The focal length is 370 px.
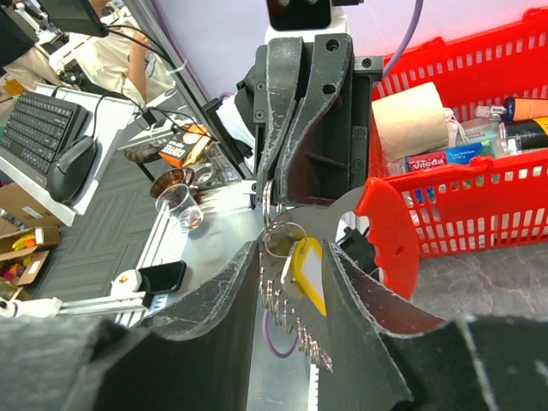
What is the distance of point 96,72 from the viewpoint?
48.65 inches

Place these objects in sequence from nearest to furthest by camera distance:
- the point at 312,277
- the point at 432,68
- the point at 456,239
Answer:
the point at 312,277
the point at 456,239
the point at 432,68

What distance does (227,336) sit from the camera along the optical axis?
2.98 inches

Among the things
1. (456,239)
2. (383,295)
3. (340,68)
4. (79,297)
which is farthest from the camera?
(79,297)

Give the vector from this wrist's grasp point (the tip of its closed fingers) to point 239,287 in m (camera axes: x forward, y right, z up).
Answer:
(-0.052, -0.015, -0.004)

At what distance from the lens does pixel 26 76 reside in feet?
10.94

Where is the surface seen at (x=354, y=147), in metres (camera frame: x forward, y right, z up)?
(0.214, 0.048, 0.034)

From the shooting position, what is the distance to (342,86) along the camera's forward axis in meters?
0.21

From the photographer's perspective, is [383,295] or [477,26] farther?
[477,26]

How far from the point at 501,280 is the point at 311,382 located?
0.34m

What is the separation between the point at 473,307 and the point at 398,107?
0.34 metres

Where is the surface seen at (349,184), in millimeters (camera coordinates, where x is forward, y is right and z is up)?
(211, 44, 12)

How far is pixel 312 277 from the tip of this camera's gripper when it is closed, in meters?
0.03

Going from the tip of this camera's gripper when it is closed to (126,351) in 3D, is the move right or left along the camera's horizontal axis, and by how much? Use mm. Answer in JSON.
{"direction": "left", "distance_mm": 22}

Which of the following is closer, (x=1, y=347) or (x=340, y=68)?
(x=1, y=347)

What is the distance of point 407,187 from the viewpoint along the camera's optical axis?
461 millimetres

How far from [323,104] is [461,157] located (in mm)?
388

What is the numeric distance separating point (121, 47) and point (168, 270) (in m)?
0.90

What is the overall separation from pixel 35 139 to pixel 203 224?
392mm

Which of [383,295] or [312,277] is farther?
[312,277]

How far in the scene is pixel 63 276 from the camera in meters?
2.37

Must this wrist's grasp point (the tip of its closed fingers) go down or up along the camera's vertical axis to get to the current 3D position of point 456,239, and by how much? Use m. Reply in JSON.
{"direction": "down", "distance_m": 0.036}

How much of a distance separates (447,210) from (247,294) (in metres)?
0.47

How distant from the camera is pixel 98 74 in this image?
1.24m

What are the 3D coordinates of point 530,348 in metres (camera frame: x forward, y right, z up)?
(0.031, 0.022, -0.013)

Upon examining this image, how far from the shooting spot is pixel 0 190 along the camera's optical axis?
102.21 inches

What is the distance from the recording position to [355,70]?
22.1 centimetres
